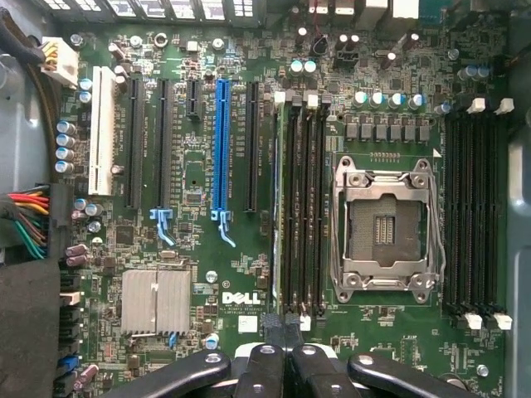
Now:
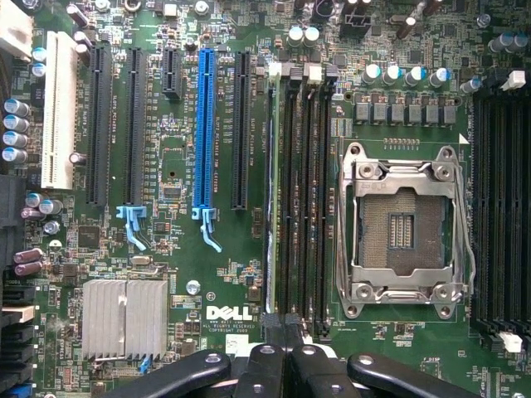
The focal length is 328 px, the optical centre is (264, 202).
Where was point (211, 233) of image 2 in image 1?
[227, 231]
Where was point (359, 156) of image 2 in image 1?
[349, 167]
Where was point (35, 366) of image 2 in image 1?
[81, 341]
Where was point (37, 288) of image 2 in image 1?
[82, 277]
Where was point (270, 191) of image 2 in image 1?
[276, 197]
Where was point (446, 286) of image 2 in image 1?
[422, 275]
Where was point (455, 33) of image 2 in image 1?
[429, 64]
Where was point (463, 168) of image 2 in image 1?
[436, 177]
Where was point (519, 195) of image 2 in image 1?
[483, 200]
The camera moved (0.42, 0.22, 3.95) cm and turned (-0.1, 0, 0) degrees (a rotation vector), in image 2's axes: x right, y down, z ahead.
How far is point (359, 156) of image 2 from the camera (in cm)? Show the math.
Same point in image 1: (349, 167)
Lens distortion: small
With the camera's turn undone = (349, 167) rotated by (0.1, 0, 0) degrees = (349, 166)
Parallax in x = 349 - 359 = -10 px
Pixels from centre = 349 - 264 = 85 px
Depth = (focal length · move right - pixels from centre · move ahead) / parallax = (328 · 0.42 - 85 · 3.95) / (-10) = (137.76 - 335.75) / (-10) = -197.99 / (-10) = 19.8 cm
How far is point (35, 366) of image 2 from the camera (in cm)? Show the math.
Same point in image 1: (81, 341)
Lens distortion: small
With the camera's turn undone = (81, 341) rotated by (0.1, 0, 0) degrees = (81, 340)
Parallax in x = 81 - 35 = 46 px
Pixels from centre = 81 - 264 = -183 px
Depth = (focal length · move right - pixels from centre · move ahead) / parallax = (328 · 0.42 - (-183) · 3.95) / 46 = (137.76 - (-722.85)) / 46 = 860.61 / 46 = 18.7 cm
